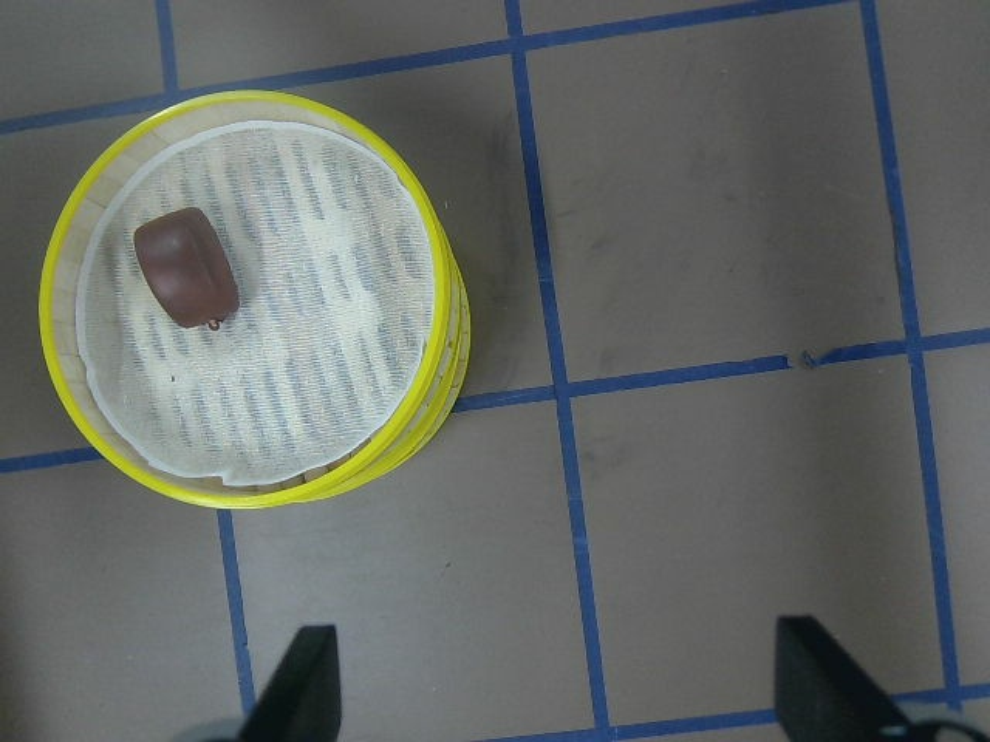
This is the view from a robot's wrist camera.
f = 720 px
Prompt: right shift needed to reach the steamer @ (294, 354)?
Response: no

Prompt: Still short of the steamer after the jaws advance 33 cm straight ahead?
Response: no

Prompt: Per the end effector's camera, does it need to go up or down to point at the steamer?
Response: up

